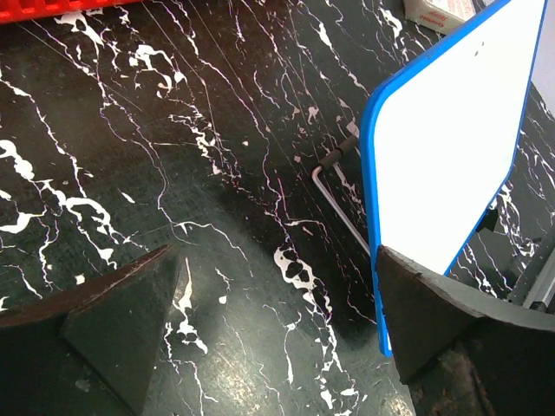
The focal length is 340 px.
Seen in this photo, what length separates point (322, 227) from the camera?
29.1cm

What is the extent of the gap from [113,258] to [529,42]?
37.5cm

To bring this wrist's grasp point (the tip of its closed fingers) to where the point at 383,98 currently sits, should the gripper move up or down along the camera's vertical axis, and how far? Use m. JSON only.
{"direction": "up", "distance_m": 0.068}

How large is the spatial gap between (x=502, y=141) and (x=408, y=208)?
210mm

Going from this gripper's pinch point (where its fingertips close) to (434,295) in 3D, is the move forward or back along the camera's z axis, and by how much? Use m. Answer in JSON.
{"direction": "back", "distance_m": 0.057}

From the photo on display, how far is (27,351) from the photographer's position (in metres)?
0.06

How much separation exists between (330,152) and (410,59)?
0.669 feet

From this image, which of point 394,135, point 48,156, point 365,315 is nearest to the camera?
point 394,135

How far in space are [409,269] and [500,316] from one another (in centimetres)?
4.0

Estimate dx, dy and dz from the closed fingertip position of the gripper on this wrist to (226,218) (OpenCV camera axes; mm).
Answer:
(-37, -14, 105)

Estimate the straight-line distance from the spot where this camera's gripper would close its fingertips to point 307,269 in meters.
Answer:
0.13

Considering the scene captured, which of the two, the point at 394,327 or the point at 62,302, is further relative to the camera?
the point at 394,327

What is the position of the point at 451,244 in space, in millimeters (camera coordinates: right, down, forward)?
(157, 31, 305)

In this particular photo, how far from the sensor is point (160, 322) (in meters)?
0.13

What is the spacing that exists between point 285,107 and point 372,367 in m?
0.24

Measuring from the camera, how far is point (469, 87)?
22.1 centimetres

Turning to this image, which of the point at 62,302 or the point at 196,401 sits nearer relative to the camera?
the point at 62,302

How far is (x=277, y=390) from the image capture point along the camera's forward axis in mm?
238

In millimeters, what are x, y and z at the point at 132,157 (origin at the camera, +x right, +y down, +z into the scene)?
(-102, -38, 235)

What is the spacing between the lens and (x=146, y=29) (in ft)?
0.87

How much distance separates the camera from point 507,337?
6.2cm

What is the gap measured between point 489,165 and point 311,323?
0.23 meters

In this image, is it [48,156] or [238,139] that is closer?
[48,156]

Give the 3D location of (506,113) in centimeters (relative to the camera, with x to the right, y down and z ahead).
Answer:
(21.4, -9.2, 31.4)

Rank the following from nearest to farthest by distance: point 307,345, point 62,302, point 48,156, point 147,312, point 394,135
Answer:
1. point 62,302
2. point 147,312
3. point 394,135
4. point 48,156
5. point 307,345

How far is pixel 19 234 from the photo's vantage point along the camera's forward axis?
0.638 ft

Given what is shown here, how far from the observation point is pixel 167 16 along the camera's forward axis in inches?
10.91
